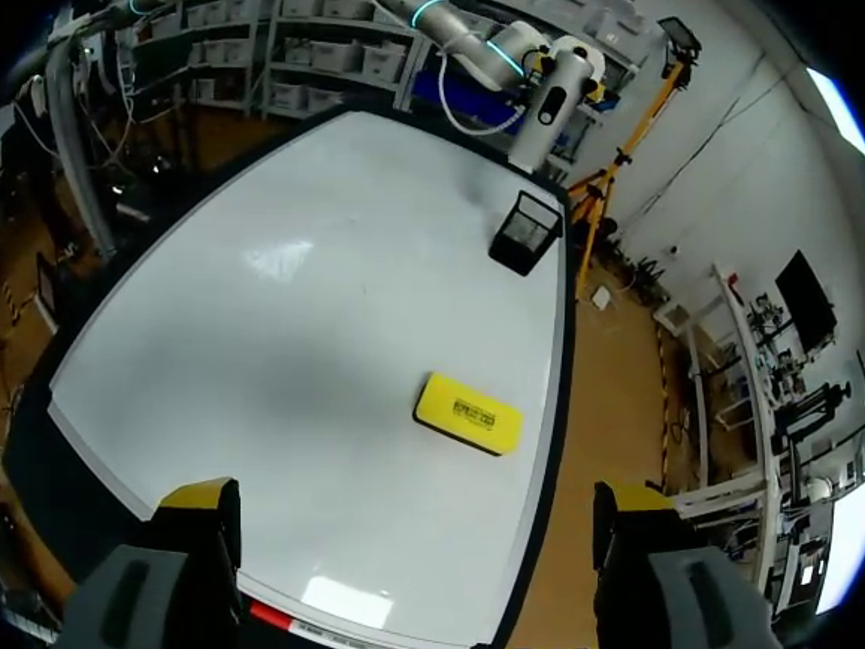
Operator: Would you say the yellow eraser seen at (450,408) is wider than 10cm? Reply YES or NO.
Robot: NO.
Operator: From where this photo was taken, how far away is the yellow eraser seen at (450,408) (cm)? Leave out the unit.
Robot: 29.9
